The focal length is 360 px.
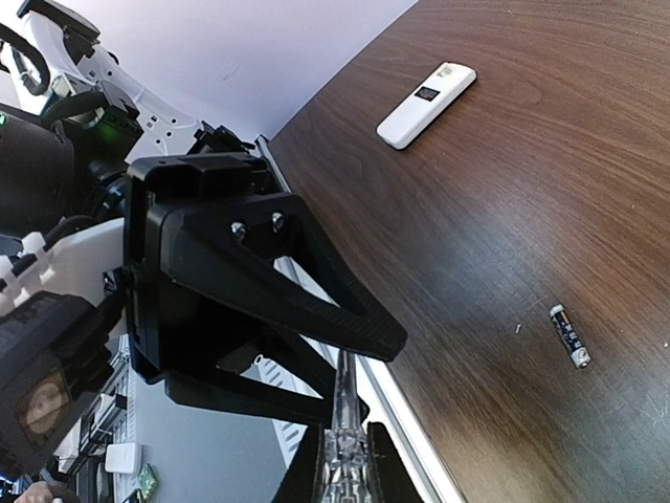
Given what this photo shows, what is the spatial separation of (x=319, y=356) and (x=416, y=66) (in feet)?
1.476

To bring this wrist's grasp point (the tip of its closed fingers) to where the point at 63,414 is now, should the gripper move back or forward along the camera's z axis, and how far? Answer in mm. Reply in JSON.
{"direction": "back", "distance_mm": 17}

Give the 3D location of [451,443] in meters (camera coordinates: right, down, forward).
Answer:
(0.073, 0.127, 0.202)

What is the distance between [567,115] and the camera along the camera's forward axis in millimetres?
255

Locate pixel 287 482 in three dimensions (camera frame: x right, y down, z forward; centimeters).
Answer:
(-1.1, 4.9, 6.3)

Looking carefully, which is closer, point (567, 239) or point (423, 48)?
point (567, 239)

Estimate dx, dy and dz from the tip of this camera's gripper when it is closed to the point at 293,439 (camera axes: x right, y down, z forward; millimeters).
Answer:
(-43, 114, 190)

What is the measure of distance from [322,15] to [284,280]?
2.188 feet

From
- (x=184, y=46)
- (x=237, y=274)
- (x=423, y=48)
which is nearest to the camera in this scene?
(x=237, y=274)

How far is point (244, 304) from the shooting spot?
0.334 ft

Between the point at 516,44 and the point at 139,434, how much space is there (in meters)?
0.787

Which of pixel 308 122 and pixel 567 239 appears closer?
pixel 567 239

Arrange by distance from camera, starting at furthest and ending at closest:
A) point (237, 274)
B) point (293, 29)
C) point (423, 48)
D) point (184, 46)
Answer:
point (293, 29) → point (184, 46) → point (423, 48) → point (237, 274)

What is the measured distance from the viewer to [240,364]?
144 mm

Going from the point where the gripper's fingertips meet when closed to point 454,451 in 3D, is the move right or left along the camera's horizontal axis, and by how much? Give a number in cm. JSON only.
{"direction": "right", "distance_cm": 7.3}

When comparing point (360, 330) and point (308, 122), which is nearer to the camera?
point (360, 330)

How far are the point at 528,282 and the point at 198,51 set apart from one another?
2.136 ft

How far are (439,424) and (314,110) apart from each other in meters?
0.541

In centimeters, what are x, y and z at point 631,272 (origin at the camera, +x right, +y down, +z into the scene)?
(18.6, 1.5, 17.3)

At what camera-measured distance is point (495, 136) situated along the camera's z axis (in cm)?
30.2

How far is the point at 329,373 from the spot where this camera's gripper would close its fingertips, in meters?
0.048

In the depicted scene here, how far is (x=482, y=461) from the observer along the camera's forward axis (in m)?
0.182

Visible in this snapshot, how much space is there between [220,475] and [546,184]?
420 mm

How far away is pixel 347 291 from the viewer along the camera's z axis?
0.121m

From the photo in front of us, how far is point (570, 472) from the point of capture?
5.70 inches

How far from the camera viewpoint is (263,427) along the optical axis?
31.2cm

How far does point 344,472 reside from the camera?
73 mm
